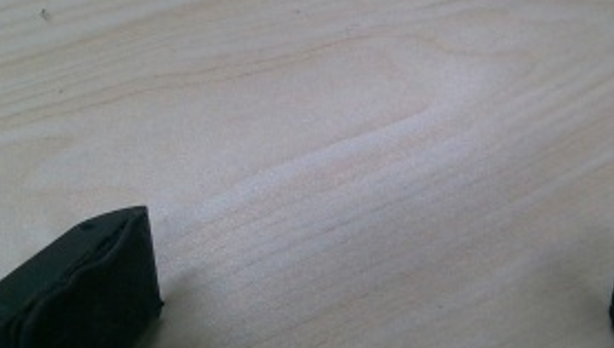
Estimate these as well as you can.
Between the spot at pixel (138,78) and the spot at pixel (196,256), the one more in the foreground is the spot at pixel (196,256).
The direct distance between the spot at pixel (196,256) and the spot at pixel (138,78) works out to 2.1 inches.
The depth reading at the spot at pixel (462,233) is 4.1 inches.
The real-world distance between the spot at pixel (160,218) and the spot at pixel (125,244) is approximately 1.3 inches.
